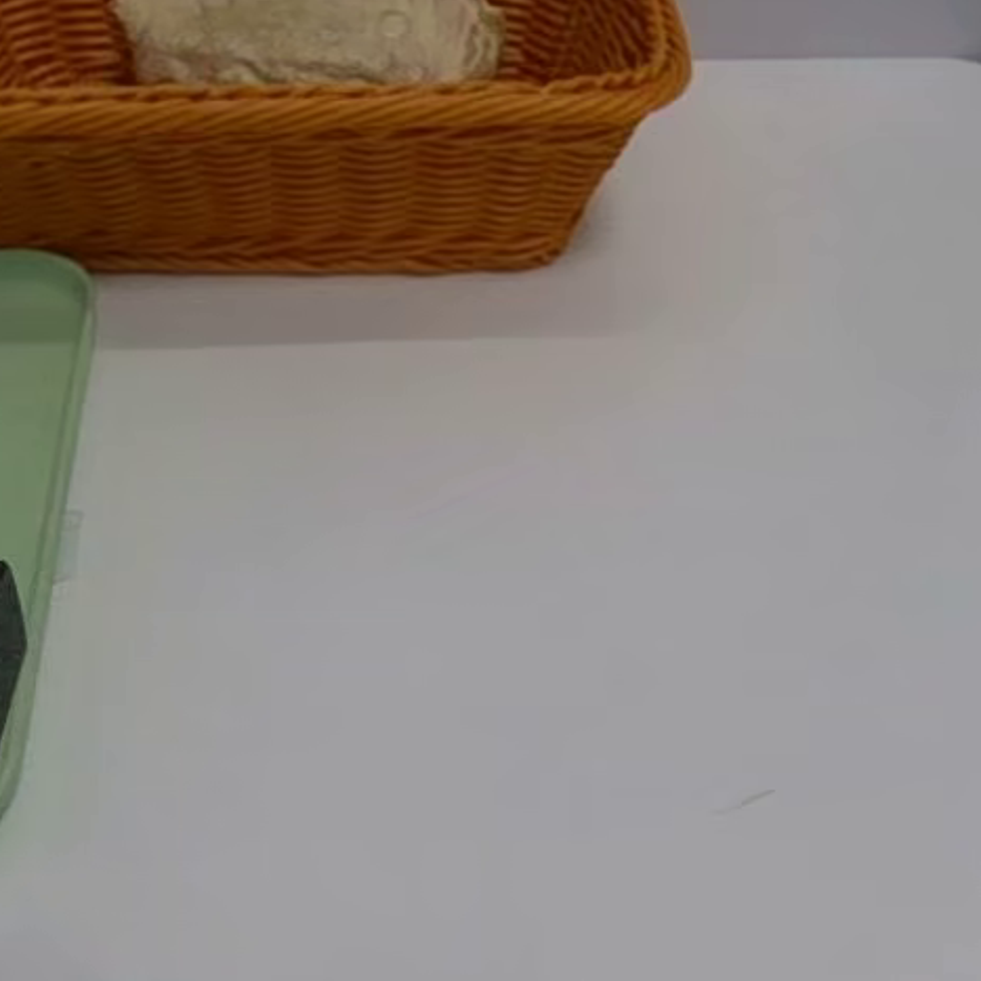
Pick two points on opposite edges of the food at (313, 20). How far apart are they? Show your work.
Physical span ≈ 15.7 cm
Edges: (114, 15), (504, 26)
Span in pixels = √((504 − 114)² + (26 − 15)²) = 390 px
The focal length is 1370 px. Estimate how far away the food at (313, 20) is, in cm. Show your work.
Distance = focal length × physical span ÷ span in pixels = 1370 × 15.7 ÷ 390 = 55.2 cm
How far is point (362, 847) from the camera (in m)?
0.361
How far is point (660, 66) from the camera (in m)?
0.451
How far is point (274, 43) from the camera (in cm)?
53.4
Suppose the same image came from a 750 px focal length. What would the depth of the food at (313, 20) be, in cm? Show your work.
Distance = focal length × physical span ÷ span in pixels = 750 × 15.7 ÷ 390 = 30.2 cm
